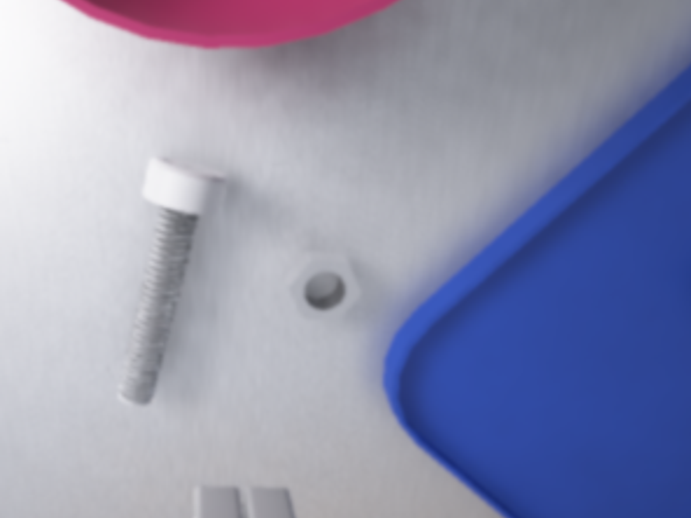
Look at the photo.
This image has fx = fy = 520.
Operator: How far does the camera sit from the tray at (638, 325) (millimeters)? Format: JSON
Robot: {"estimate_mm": 268}
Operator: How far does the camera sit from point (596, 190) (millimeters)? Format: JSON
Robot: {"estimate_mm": 244}
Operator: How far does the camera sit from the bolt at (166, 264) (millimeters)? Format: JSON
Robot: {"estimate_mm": 189}
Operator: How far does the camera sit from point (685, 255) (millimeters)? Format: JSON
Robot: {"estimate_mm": 263}
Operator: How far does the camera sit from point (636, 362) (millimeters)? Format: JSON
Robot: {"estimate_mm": 274}
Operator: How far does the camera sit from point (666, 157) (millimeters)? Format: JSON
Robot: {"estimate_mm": 247}
